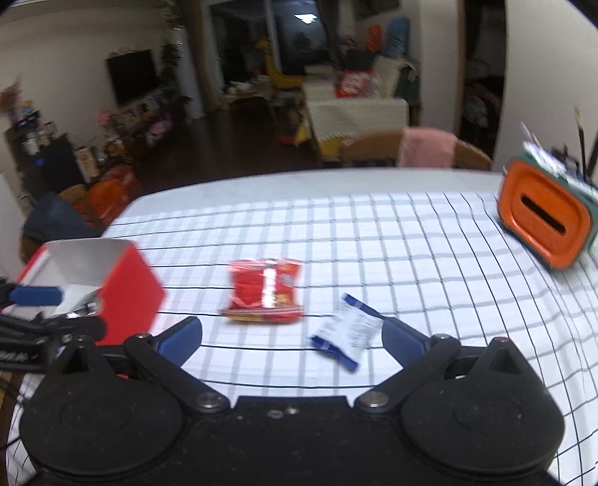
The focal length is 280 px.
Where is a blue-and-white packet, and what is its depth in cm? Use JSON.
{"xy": [345, 331], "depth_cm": 29.3}
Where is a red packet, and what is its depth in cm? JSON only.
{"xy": [265, 291], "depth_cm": 33.1}
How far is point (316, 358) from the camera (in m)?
0.294
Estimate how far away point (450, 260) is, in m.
0.366
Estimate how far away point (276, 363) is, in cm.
29.5
